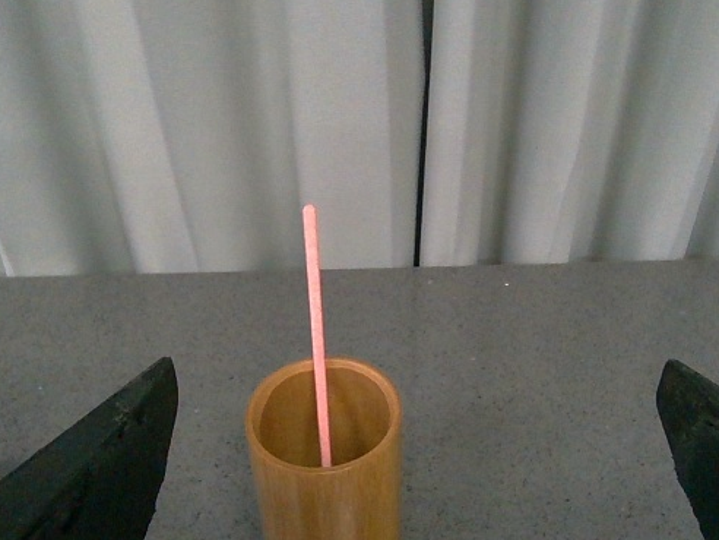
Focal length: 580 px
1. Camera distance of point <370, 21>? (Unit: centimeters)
approximately 51.6 cm
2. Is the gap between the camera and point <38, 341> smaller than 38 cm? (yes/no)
no
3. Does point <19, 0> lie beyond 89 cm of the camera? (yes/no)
no
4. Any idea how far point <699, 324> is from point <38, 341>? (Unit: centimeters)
approximately 64.5 cm
